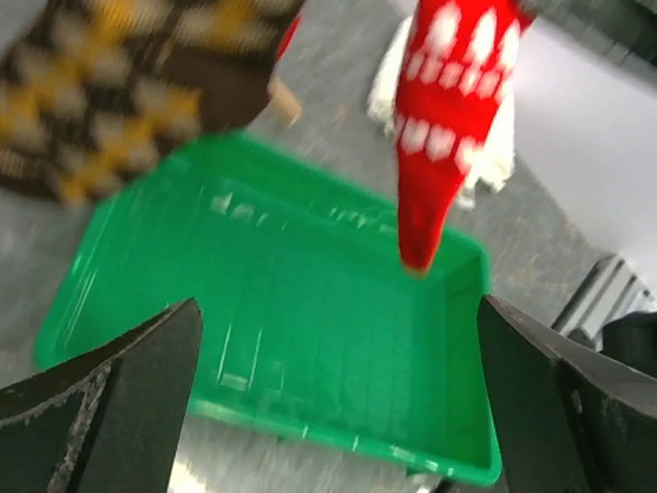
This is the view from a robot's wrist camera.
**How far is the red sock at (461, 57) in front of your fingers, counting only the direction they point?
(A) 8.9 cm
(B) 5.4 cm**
A

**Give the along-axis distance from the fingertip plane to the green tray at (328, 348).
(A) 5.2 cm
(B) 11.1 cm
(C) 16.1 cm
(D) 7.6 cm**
C

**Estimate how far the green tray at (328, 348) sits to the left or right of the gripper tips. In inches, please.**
left 0.5 in

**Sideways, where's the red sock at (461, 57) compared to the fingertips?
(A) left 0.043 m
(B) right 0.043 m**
B

